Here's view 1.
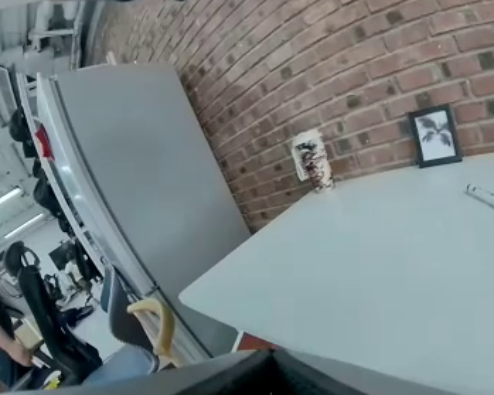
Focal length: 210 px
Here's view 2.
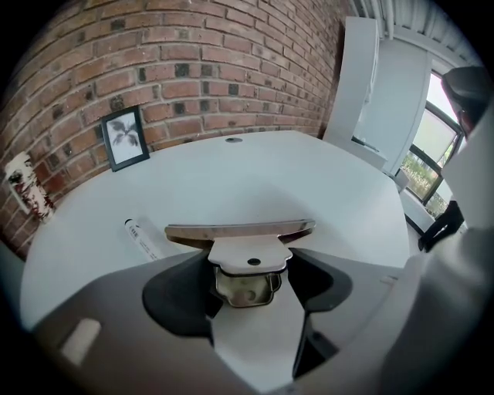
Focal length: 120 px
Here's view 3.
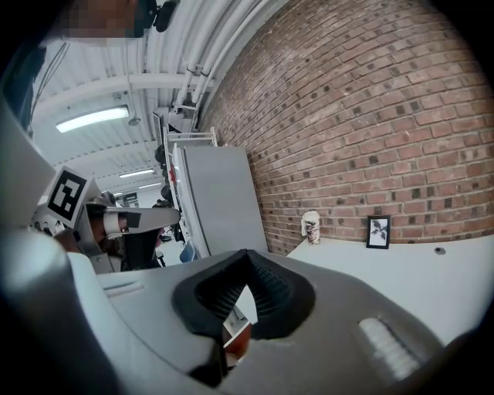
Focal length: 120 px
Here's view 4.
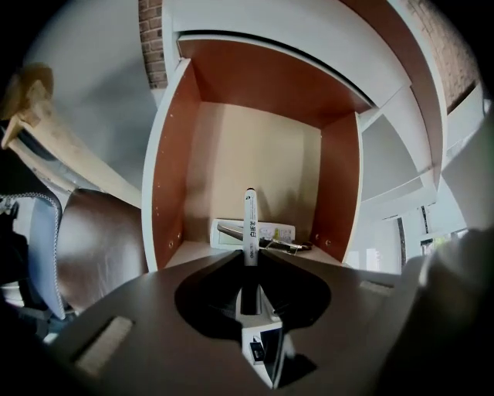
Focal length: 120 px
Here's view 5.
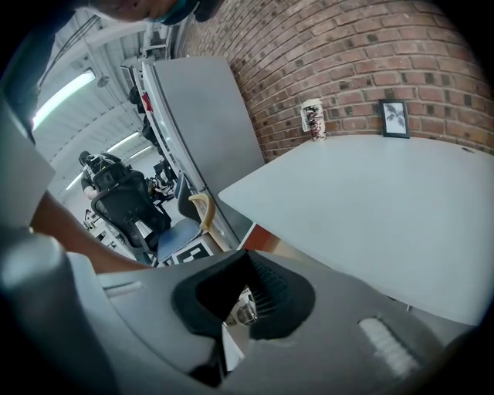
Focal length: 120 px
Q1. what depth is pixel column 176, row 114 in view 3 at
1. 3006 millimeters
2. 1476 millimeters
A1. 2.

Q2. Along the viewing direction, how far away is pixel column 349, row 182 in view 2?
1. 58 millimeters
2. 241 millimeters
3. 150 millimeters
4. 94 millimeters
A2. 2.

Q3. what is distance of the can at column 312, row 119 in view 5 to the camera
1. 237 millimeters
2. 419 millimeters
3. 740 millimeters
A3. 2.

